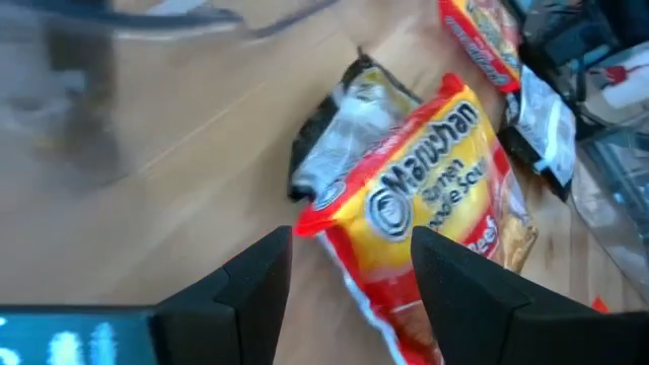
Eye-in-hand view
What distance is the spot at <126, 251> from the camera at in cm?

Its depth is about 12.5 cm.

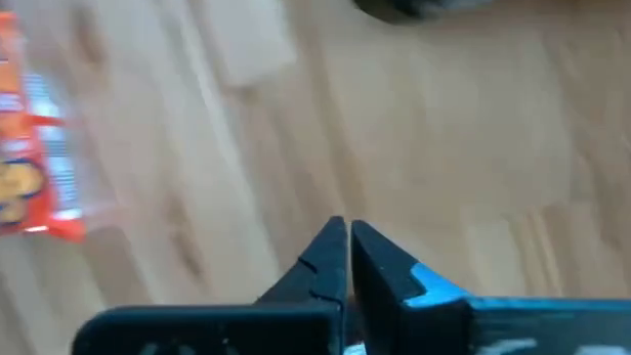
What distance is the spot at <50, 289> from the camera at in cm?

Its depth is about 22.6 cm.

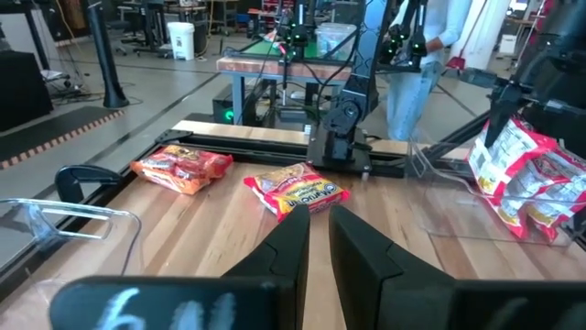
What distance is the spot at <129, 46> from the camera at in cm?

Its depth is about 549.7 cm.

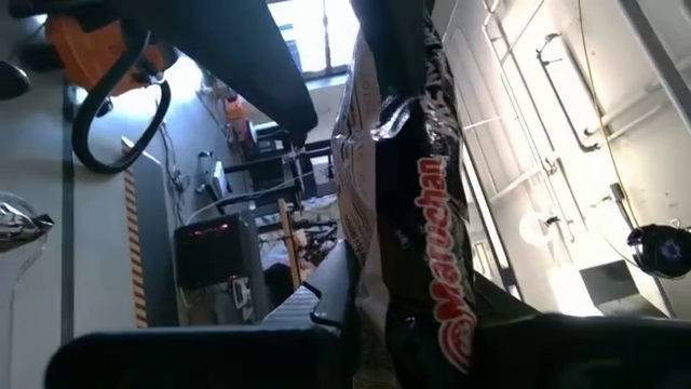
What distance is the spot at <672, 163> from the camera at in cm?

Its depth is about 221.5 cm.

